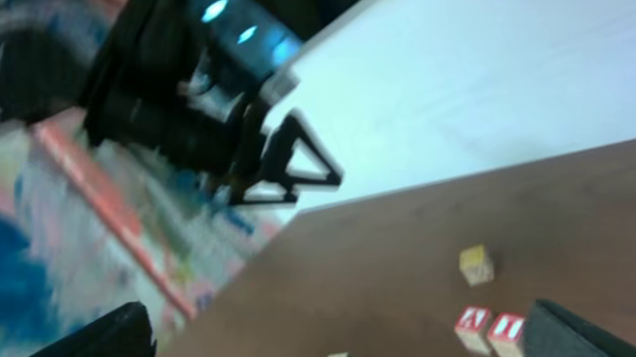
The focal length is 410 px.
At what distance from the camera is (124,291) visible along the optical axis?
3.791 feet

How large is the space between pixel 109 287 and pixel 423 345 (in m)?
0.98

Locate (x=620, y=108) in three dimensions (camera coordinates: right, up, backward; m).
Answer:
(0.411, 0.096, -0.536)

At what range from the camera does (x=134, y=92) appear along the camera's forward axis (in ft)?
1.07

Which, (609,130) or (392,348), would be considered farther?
(609,130)

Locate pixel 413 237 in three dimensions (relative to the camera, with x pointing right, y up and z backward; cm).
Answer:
(15.9, -9.8, -67.2)

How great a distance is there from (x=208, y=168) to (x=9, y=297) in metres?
0.96

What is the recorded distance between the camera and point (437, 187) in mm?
788

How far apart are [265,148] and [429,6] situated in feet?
1.47

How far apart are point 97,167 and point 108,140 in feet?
3.21

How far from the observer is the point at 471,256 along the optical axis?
1.590 ft

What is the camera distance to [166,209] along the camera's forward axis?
126.8 cm

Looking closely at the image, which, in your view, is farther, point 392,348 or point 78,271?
point 78,271

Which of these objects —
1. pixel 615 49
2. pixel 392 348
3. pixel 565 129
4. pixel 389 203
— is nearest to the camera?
pixel 392 348

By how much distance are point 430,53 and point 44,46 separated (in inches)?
22.07

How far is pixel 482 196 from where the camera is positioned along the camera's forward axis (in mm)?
655

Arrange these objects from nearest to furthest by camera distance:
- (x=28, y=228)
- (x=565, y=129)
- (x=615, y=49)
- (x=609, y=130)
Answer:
1. (x=615, y=49)
2. (x=609, y=130)
3. (x=565, y=129)
4. (x=28, y=228)

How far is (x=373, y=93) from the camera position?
2.664 feet

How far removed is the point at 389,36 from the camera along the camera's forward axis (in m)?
0.72

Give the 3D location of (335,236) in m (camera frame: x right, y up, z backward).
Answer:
(0.039, -0.125, -0.878)

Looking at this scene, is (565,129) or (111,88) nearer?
(111,88)

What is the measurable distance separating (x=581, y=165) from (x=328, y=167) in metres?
0.41

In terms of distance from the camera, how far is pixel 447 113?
0.72 m
